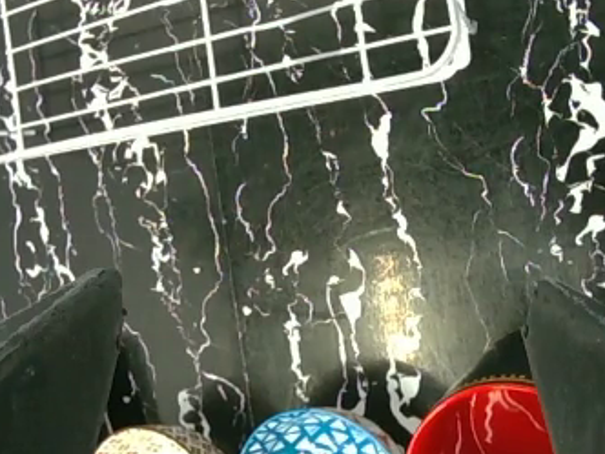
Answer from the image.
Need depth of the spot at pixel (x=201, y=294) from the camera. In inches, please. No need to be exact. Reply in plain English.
I'd estimate 20in.
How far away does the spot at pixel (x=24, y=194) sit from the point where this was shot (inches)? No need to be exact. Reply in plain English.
Somewhere near 23in.
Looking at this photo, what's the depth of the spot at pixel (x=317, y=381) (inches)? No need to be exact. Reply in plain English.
Roughly 19in.
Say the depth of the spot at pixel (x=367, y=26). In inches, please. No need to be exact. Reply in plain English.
About 17in.
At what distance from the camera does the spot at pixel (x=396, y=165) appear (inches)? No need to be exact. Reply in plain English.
The camera is 17in from the spot at pixel (x=396, y=165).
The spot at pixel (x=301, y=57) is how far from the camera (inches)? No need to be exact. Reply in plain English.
18in, roughly.
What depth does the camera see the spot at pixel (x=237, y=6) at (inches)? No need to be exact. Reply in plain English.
Looks like 19in.
